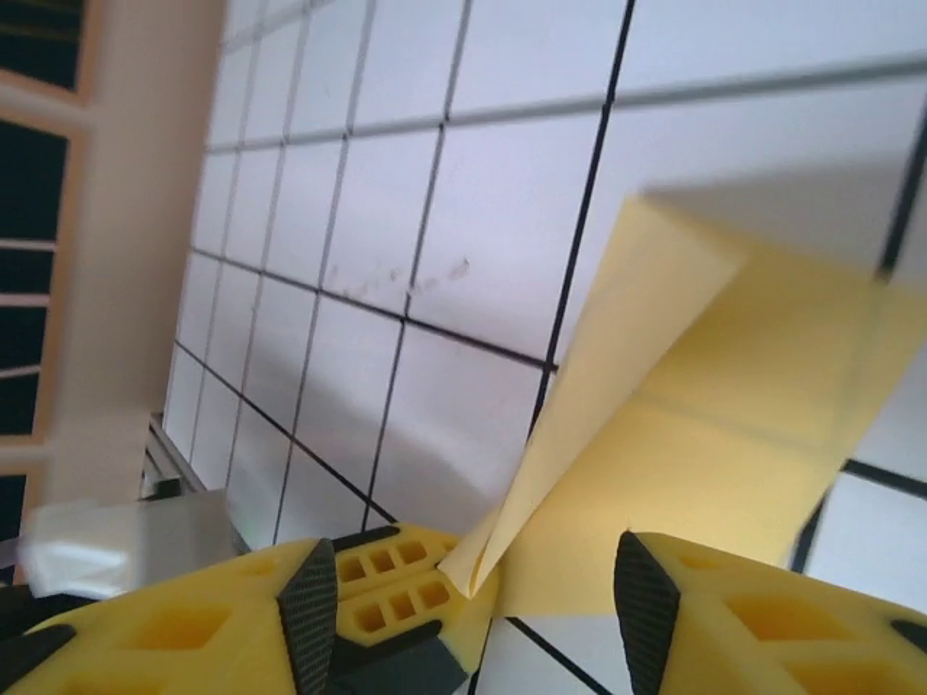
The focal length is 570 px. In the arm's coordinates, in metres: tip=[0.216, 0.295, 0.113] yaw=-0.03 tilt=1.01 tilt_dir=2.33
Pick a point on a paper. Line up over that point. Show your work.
Paper: at (713, 440)
Where the gripper would land: (755, 513)
Gap right in the picture ≈ -0.011 m
Gap up in the picture ≈ 0.021 m
Picture right, in the arm's axes = (cos(yaw), sin(yaw)) = (cos(-0.03), sin(-0.03)) = (1.000, -0.030)
Picture up, in the arm's axes = (-sin(yaw), cos(yaw)) = (0.030, 1.000)
Move = gap right × picture right + gap up × picture up = -0.011 × (1.000, -0.030) + 0.021 × (0.030, 1.000) = (-0.010, 0.021) m
Target = tip + move = (0.216, 0.295) + (-0.010, 0.021) = (0.206, 0.316) m
Length of the move = √((-0.010)² + 0.021²) = 0.023 m
Lined up to begin with (within 0.02 m)? 0.023 ≥ 0.02, so no
